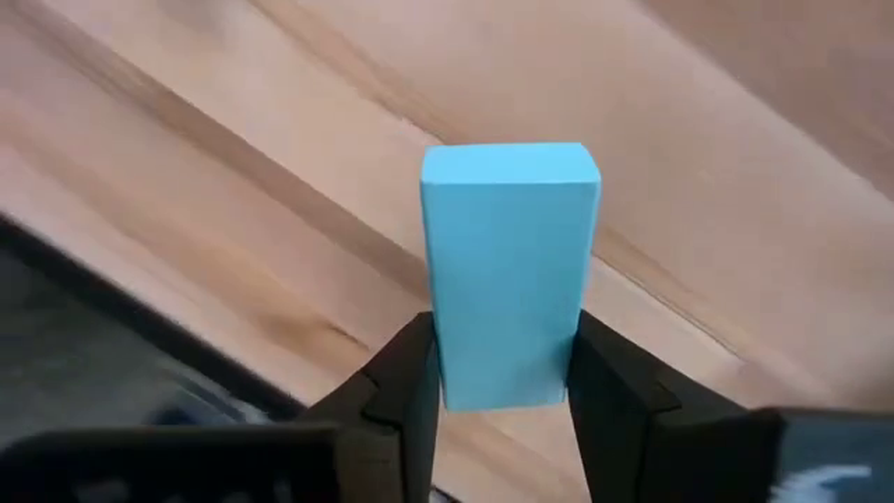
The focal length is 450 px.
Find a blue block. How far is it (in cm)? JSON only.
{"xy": [510, 194], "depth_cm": 7.3}
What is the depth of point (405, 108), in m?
0.121
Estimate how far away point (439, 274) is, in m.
0.084
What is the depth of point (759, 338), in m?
0.129
